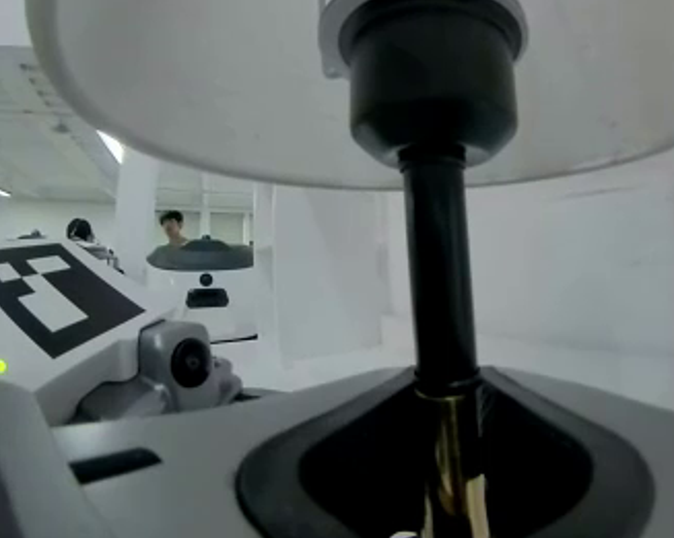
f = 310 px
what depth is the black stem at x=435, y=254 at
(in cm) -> about 8.7 centimetres
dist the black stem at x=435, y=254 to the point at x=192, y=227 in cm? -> about 655.5 centimetres
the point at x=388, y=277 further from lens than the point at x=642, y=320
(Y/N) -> Y
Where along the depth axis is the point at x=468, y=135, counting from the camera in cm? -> about 7.8 centimetres
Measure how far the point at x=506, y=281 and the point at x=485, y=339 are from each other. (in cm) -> about 9.8 centimetres
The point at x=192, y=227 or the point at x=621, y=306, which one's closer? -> the point at x=621, y=306
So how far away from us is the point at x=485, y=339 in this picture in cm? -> about 43.2 centimetres
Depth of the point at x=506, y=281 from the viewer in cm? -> about 39.4 centimetres
